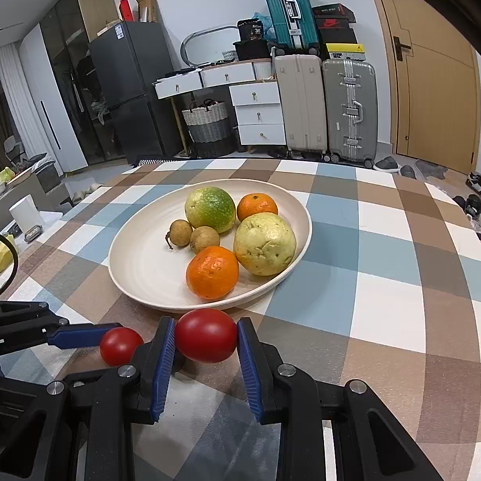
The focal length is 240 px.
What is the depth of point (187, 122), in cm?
166.9
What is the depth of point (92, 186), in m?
1.990
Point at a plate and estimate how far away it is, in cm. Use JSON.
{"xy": [149, 272], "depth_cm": 23.1}
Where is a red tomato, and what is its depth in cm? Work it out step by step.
Position in the image: (205, 334)
Edge pixels: (206, 308), (206, 362)
Apparent span = 362 - 308 = 54 px
Actual span ≈ 2.7 cm
Depth = focal length * actual span / apparent span = 240 * 2.7 / 54 = 12.0 cm
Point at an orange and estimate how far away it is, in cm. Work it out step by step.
Position in the image: (212, 272)
Edge pixels: (193, 292), (233, 253)
Apparent span = sqrt((233 - 193)^2 + (292 - 253)^2) = 56 px
Actual span ≈ 4.1 cm
Depth = focal length * actual span / apparent span = 240 * 4.1 / 56 = 17.6 cm
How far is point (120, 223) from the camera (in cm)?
33.2
